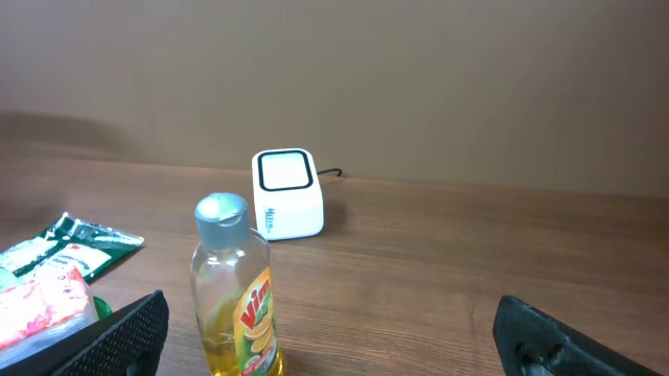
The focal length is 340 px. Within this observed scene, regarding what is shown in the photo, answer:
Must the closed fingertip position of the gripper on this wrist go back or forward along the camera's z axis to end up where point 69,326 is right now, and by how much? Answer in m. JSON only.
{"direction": "forward", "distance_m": 0.101}

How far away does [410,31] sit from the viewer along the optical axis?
1.694 ft

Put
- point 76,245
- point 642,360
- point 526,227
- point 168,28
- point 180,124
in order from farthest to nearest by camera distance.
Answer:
1. point 180,124
2. point 168,28
3. point 526,227
4. point 76,245
5. point 642,360

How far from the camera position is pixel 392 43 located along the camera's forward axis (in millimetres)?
528

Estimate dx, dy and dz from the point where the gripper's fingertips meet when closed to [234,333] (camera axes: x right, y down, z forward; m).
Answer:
(-0.062, 0.060, 0.123)

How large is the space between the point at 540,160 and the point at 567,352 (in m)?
0.590

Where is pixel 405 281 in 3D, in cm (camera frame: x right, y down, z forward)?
(8.3, 10.6, 38.0)

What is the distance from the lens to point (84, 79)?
66.1cm

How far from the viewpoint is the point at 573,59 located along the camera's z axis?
1.613ft

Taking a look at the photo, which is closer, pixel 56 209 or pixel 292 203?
pixel 292 203

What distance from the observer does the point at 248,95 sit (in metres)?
0.612

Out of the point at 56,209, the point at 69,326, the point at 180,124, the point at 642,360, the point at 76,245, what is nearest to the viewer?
the point at 69,326

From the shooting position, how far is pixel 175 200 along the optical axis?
564 millimetres

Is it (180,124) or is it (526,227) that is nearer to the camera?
(526,227)

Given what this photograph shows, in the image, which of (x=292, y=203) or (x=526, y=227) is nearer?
(x=292, y=203)

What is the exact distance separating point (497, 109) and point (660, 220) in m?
0.280

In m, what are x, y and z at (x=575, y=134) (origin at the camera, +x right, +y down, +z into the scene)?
(0.391, -0.085, 0.537)

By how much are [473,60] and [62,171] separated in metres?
0.793

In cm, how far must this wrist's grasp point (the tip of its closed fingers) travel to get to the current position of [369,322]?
25.5

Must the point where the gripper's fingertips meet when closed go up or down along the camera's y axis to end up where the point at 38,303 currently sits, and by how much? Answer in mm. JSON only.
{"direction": "down", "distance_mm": 36}

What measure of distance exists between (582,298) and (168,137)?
714 mm

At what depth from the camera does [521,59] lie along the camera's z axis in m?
0.504

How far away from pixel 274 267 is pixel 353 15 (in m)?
0.394

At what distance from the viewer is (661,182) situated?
0.546 m

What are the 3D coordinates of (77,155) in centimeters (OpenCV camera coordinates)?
(-56.5, -7.2, 74.9)

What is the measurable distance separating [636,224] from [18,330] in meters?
0.683

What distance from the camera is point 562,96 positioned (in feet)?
1.694
